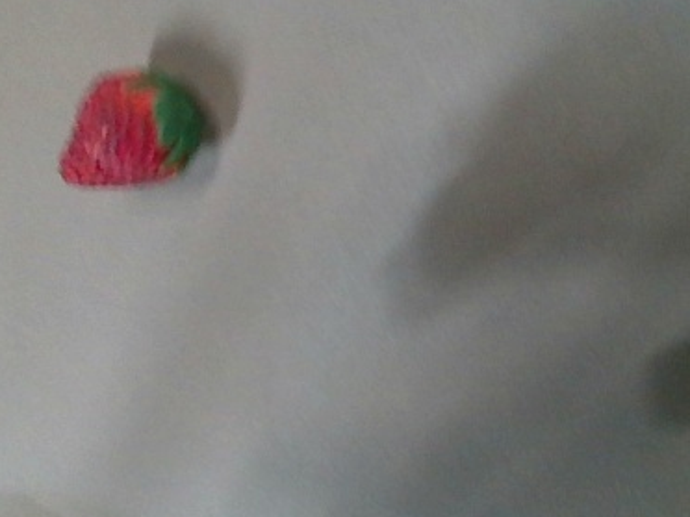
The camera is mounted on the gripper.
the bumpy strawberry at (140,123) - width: 3.5 cm
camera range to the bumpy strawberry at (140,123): 19.0 cm
